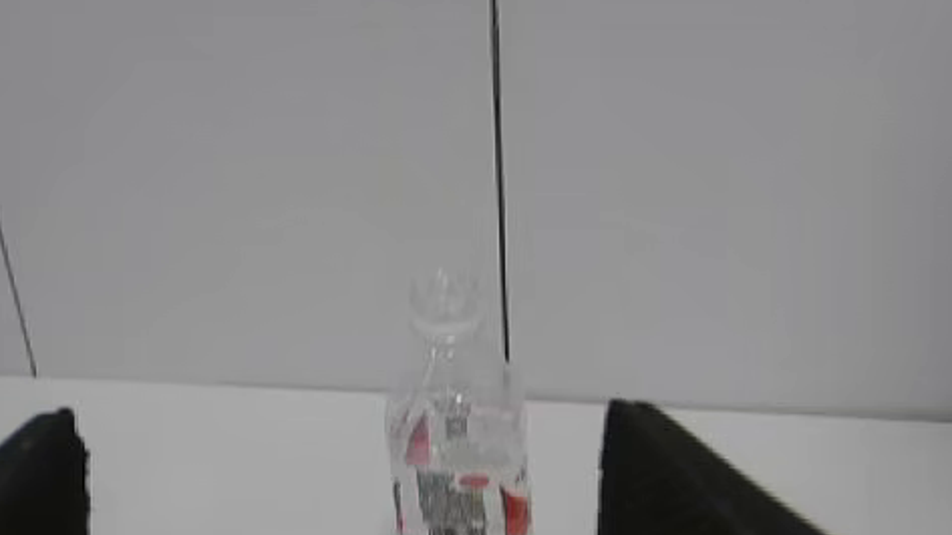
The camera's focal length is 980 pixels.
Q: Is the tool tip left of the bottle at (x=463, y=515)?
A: yes
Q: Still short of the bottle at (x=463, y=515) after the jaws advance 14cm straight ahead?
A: yes
